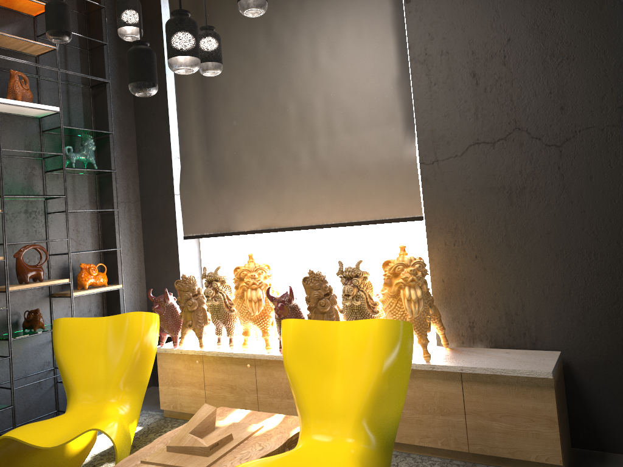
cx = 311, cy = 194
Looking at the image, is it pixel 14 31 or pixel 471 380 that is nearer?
pixel 471 380

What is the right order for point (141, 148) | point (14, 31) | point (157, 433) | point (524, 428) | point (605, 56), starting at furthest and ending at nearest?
point (141, 148)
point (14, 31)
point (157, 433)
point (605, 56)
point (524, 428)

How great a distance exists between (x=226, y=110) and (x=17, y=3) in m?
1.79

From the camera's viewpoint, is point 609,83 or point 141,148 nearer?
point 609,83

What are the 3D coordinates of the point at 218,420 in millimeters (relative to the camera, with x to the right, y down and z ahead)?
(-514, 1244, 2960)

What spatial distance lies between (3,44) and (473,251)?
376 cm

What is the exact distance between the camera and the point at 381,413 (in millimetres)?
2338

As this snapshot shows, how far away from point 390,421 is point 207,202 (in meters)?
2.68

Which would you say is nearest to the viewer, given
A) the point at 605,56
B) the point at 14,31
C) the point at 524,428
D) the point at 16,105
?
the point at 524,428

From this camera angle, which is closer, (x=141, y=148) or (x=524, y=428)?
(x=524, y=428)

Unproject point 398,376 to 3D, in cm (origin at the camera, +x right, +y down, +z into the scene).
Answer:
(38, 80, 236)

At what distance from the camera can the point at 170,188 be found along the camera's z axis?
4786mm

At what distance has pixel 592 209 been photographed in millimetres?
2898

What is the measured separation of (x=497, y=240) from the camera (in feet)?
10.3

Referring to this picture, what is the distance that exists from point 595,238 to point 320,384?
1.67m

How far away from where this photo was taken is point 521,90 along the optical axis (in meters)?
3.09

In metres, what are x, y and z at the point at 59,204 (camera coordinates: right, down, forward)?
(-2.10, 0.08, 4.47)

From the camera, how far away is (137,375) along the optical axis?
3265 mm

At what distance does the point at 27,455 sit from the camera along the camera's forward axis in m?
2.91

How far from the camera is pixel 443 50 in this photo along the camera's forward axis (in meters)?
3.32

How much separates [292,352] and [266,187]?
1.90 meters

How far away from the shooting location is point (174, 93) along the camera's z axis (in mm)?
4882

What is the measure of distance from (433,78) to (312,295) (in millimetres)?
1537
